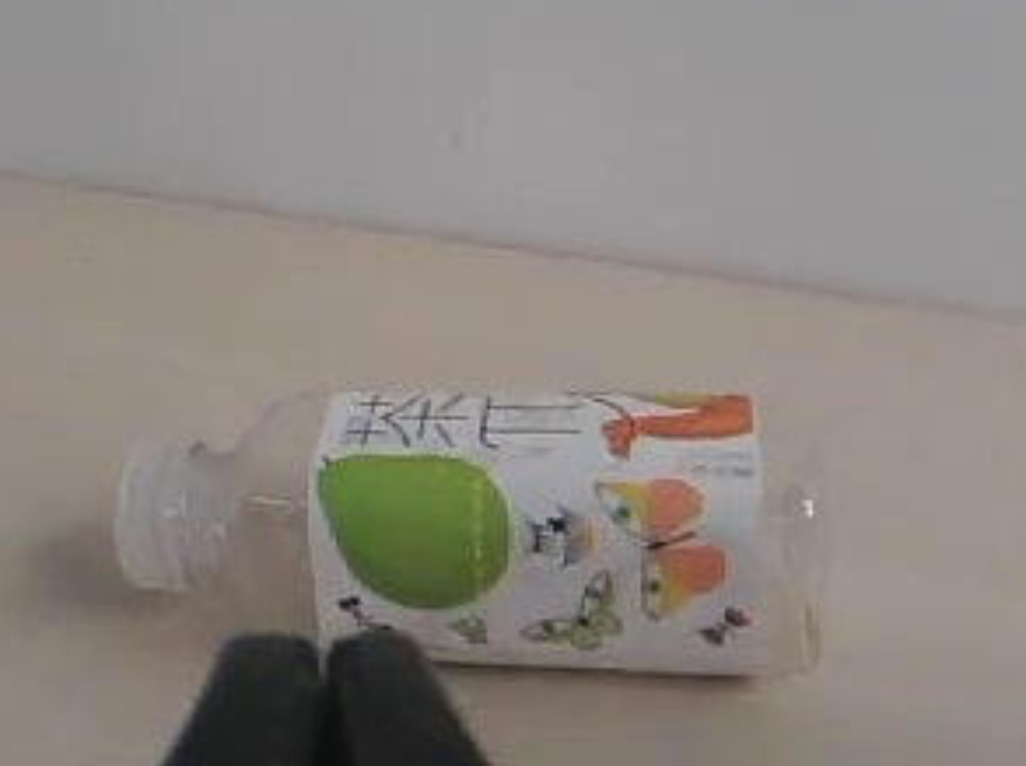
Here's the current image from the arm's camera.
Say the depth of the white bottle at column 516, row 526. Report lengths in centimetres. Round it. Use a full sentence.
The range from the camera to the white bottle at column 516, row 526 is 42 centimetres.
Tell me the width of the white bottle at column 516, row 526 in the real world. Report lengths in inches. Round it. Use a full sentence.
Measured across, the white bottle at column 516, row 526 comes to 3 inches.
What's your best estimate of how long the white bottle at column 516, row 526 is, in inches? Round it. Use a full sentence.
Tip to tip, the white bottle at column 516, row 526 measures about 7 inches.
